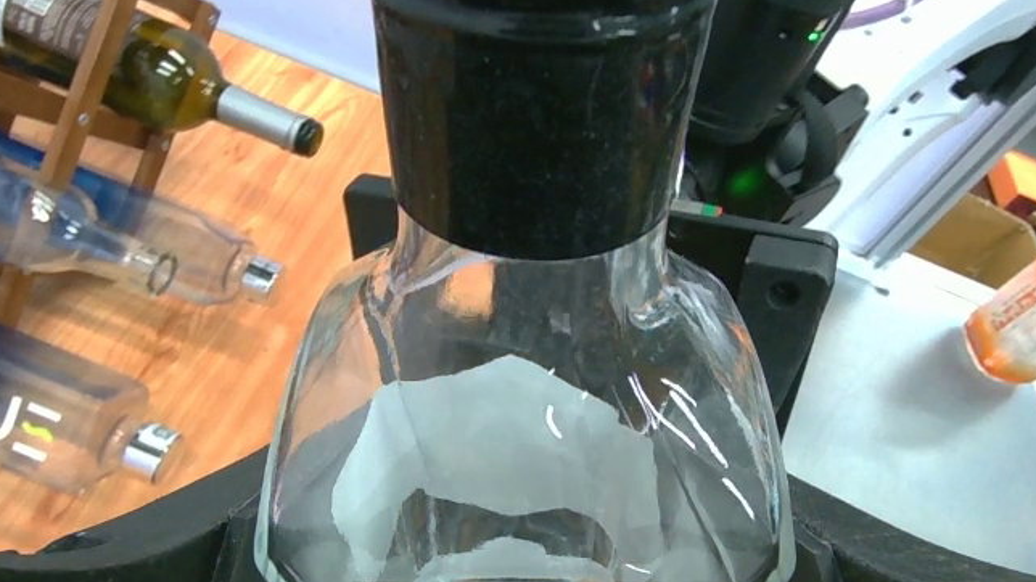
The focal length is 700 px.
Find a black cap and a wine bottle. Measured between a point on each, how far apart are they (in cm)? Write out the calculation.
Black cap: at (542, 32), depth ≈ 5.9 cm
Wine bottle: at (12, 8), depth ≈ 45.2 cm
Gap across the image ≈ 39.0 cm
Depth gap = 45.2 - 5.9 = 39.3 cm
Distance = sqrt(gap across the image^2 + depth gap^2) = sqrt(39.0^2 + 39.3^2) = 55.4 cm
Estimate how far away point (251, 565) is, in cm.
8.4
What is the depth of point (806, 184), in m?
0.301
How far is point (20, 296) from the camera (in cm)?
45.0
